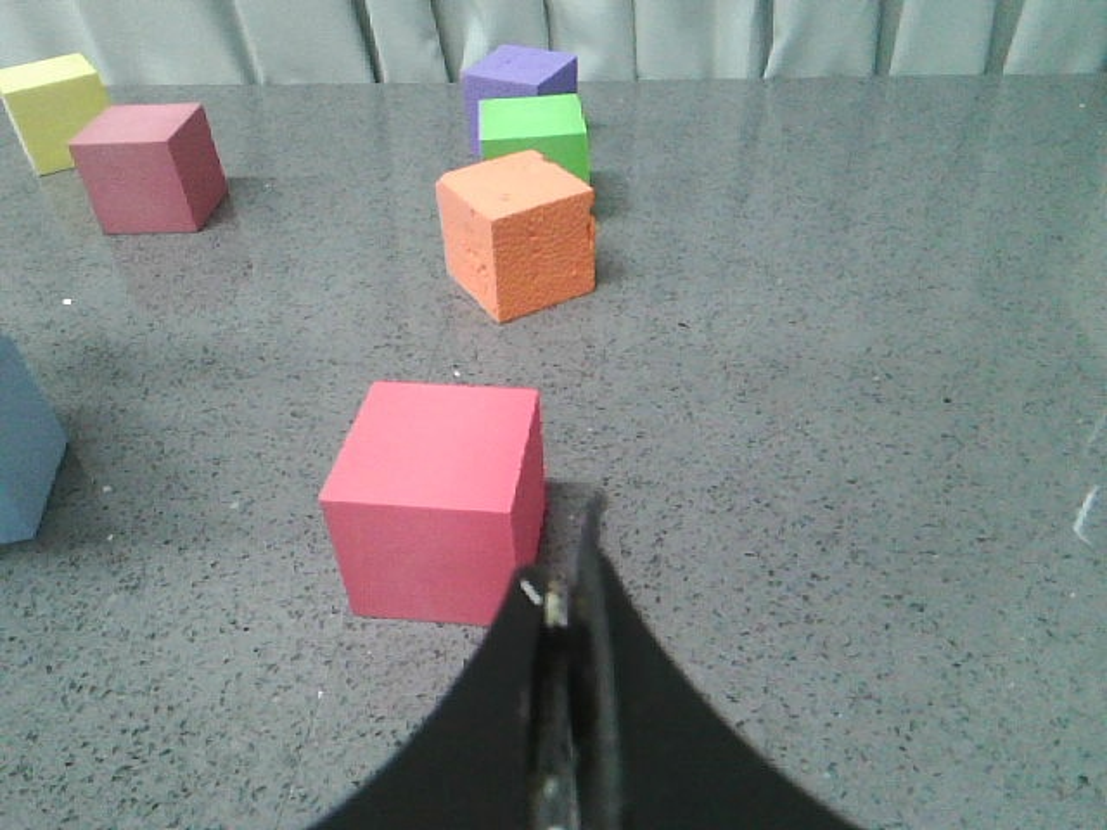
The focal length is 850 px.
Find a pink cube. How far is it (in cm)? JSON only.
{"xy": [433, 500], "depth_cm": 26.5}
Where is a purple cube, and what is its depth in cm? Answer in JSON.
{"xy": [516, 70], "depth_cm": 57.2}
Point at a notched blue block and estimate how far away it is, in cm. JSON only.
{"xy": [31, 436], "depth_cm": 35.2}
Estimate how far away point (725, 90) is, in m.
0.69
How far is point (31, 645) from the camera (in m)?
0.30
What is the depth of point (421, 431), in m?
0.29
